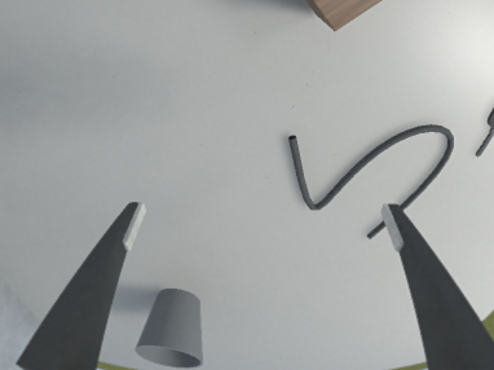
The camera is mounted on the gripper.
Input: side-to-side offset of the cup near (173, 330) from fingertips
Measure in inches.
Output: Left 3.7 inches.
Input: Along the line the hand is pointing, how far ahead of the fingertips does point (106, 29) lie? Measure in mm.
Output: 96 millimeters.
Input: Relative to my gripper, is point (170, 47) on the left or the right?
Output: Left.
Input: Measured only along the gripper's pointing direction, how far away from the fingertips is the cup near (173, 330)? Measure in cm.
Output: 4.1 centimeters.
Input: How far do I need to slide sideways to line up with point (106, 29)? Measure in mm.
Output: Left 101 millimeters.
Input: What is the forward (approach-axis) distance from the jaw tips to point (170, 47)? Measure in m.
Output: 0.097 meters.
